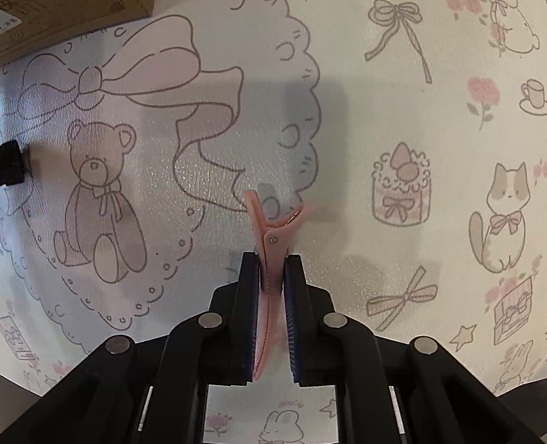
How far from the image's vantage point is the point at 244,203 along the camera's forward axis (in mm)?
125

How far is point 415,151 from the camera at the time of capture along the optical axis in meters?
0.121

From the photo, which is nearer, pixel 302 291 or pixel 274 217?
pixel 302 291

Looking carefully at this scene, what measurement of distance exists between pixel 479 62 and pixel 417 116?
0.177ft

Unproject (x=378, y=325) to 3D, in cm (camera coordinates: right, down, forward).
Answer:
(5.3, 5.3, 13.8)

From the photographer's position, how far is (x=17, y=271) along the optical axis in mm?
133

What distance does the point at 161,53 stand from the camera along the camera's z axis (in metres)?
0.110

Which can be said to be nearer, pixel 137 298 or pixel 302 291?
pixel 302 291

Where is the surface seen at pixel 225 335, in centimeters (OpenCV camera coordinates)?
(-1.3, 3.2, 7.8)

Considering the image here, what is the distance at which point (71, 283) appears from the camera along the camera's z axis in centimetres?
13.3

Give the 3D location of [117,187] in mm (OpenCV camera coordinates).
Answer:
(-72, -15, 123)

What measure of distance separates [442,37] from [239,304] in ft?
0.492

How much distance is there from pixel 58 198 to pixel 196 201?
78 millimetres

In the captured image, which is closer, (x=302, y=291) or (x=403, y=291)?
(x=302, y=291)

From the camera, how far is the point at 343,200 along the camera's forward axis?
0.125 m

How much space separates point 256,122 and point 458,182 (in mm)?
100

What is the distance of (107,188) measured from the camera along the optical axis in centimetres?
12.3

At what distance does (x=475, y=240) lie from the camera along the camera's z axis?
0.426ft

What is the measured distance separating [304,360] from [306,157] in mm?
80

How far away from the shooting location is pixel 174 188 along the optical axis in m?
0.123

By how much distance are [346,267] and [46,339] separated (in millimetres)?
191
